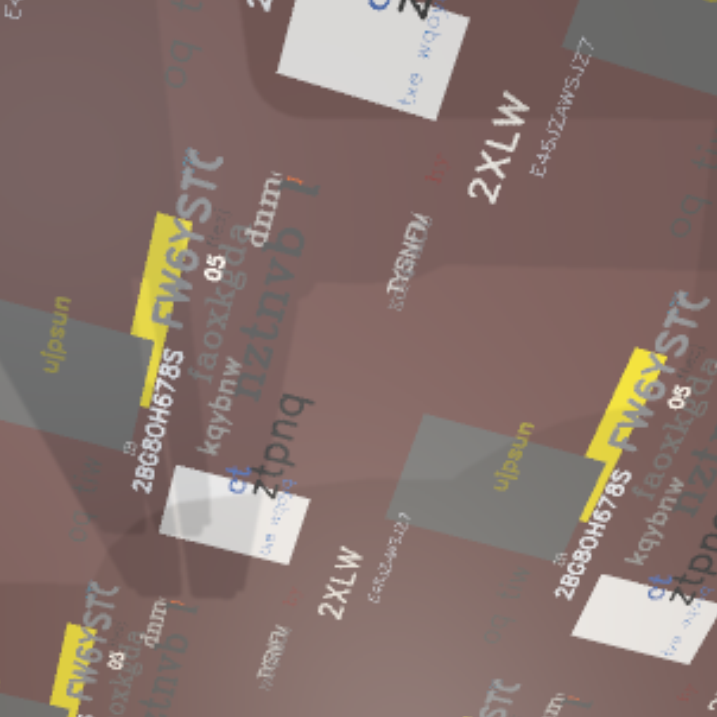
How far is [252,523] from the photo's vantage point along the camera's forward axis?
0.313 ft

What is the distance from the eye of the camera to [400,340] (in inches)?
3.52

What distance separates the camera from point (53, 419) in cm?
8.9

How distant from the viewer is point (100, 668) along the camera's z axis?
0.101 meters

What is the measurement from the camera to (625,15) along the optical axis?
0.081m

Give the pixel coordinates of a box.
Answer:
(347,326)

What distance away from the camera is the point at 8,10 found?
7.6cm

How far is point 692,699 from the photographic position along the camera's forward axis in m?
0.108
